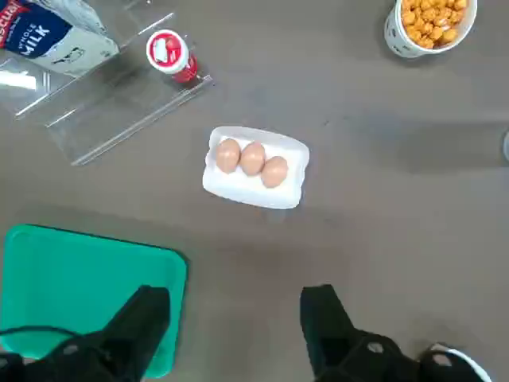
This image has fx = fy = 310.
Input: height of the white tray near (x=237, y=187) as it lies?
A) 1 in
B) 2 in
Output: A) 1 in
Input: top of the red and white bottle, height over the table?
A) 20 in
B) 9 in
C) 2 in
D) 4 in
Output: D) 4 in
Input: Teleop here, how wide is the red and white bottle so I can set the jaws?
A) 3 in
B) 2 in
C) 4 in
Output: B) 2 in
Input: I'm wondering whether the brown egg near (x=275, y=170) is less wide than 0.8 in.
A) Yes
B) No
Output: B) No
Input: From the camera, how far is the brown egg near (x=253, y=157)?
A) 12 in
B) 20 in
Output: B) 20 in
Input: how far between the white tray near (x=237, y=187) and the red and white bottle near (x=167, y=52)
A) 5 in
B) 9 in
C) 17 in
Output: B) 9 in
